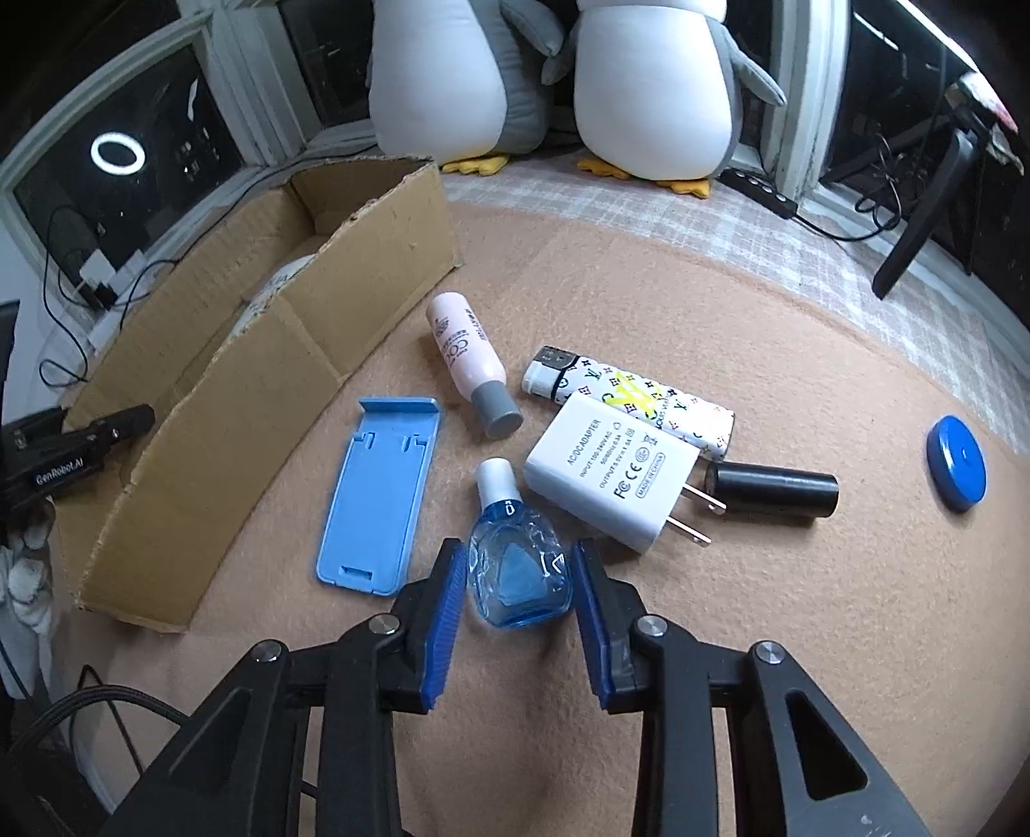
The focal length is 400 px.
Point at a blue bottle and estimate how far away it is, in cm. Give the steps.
Location: (520, 583)
Edge pixels: (469, 552), (553, 529)
Span in the image = √((553 − 469)² + (552 − 529)²) = 87 px
Physical span ≈ 2.6 cm
Distance = focal length × physical span ÷ span in the image = 400 × 2.6 ÷ 87 = 12.0 cm
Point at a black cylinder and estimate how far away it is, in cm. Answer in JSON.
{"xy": [756, 489], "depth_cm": 11.5}
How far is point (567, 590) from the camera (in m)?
0.11
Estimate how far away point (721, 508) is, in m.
0.11
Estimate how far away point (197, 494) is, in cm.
11.5
